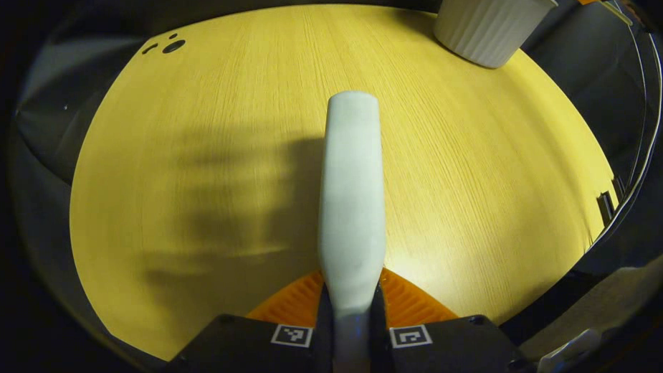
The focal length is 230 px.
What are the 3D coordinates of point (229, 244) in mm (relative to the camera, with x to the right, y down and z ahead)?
(-89, 58, 181)

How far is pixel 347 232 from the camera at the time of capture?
111 mm

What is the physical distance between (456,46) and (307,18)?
266 mm

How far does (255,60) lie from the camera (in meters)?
0.250

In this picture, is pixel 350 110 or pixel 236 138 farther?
pixel 236 138

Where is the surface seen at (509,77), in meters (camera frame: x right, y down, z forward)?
(0.338, -0.227, 0.289)

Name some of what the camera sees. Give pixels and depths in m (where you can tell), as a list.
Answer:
- white ribbed garbage bin (489, 11)
- yellow desktop (213, 118): 0.216 m
- cable (641, 140)
- white broom (353, 190): 0.118 m

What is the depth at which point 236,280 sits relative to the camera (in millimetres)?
171

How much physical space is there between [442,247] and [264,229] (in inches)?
6.35

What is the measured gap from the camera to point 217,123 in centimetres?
21.5

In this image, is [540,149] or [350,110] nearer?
[350,110]

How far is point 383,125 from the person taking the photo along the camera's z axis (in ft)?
0.751

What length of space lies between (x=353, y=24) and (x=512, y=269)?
1.531ft

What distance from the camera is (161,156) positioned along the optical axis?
0.640 feet

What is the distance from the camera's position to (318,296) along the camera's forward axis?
109 millimetres

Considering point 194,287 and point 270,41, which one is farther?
point 270,41

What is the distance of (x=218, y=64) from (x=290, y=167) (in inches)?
8.18

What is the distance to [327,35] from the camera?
0.908ft
